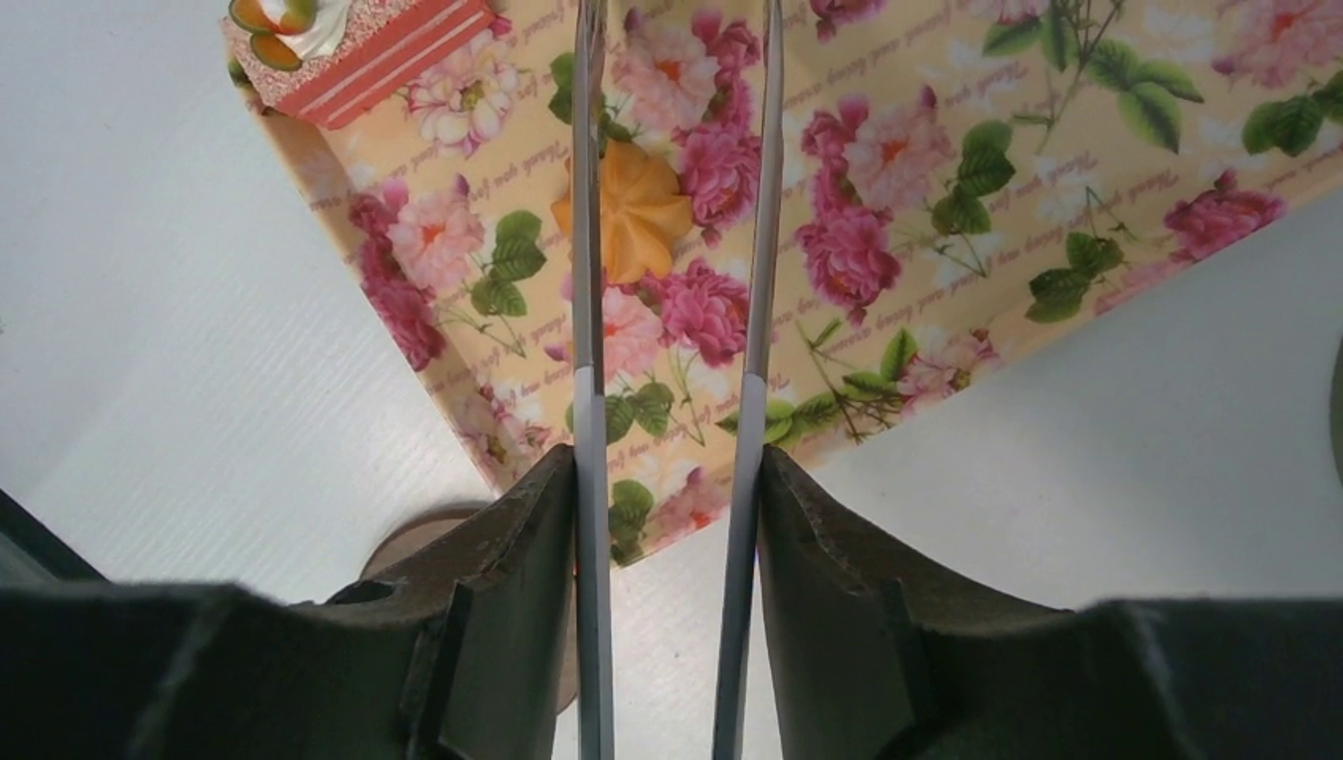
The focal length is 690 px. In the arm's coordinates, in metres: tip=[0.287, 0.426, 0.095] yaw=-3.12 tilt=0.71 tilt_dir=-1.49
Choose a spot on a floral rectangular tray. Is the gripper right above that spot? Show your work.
Floral rectangular tray: pixel (1047, 146)
Going straight down, the gripper lands at: (685, 387)
Error right in the picture ≈ 0.113 m
Error up in the picture ≈ 0.077 m
Picture right, in the arm's axes = (cos(yaw), sin(yaw)) = (cos(-3.12), sin(-3.12)) = (-1.000, -0.022)
Picture up, in the arm's axes = (-sin(yaw), cos(yaw)) = (0.022, -1.000)
Move = error right · picture right + error up · picture up = 0.113 · (-1.000, -0.022) + 0.077 · (0.022, -1.000) = (-0.111, -0.079) m
Goal = tip + move = (0.287, 0.426) + (-0.111, -0.079) = (0.176, 0.347) m
Length of the move = √((-0.111)² + (-0.079)²) = 0.136 m
Lined up (within 0.02 m)? 0.136 ≥ 0.02, so no
